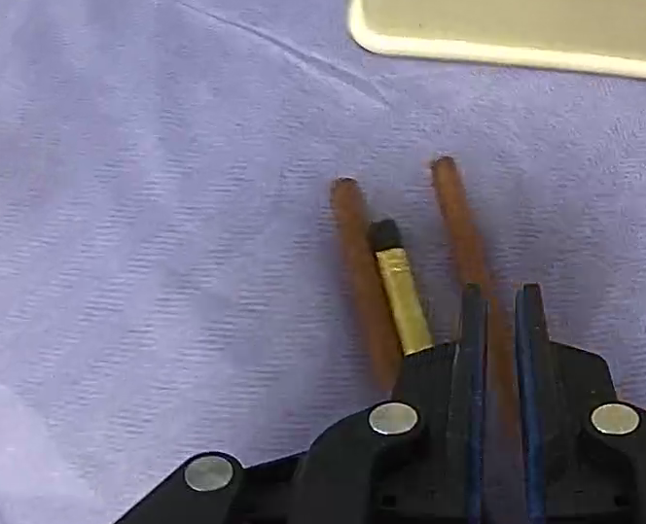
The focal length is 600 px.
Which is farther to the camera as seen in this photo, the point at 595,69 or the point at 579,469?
the point at 595,69

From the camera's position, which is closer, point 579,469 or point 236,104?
point 579,469

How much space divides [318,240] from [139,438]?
70 millimetres

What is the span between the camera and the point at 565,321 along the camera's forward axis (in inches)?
5.64

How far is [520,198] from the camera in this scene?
0.16 m

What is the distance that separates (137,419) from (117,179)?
0.07m

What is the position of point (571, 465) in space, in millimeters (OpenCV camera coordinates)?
(31, 28, 72)

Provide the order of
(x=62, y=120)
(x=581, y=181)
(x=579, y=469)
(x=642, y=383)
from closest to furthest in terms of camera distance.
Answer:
(x=579, y=469) < (x=642, y=383) < (x=581, y=181) < (x=62, y=120)

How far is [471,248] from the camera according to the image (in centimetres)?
14.9

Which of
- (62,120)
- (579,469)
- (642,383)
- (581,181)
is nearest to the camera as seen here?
(579,469)

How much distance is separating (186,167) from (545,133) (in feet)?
0.35

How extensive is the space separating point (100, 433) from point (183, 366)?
2.9 centimetres

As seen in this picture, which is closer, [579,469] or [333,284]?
[579,469]

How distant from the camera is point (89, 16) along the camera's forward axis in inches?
7.65

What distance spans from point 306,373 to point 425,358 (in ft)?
0.16

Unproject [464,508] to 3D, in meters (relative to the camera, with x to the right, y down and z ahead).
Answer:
(0.016, 0.031, 0.069)

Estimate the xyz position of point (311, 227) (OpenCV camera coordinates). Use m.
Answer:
(-0.003, -0.009, 0.159)

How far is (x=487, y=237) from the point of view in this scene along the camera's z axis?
153 millimetres

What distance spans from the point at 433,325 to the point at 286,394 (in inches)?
1.58

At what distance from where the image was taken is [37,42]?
7.58 inches

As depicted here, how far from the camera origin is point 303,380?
145mm

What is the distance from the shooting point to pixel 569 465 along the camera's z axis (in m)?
0.07

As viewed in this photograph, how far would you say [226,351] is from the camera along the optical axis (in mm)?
149
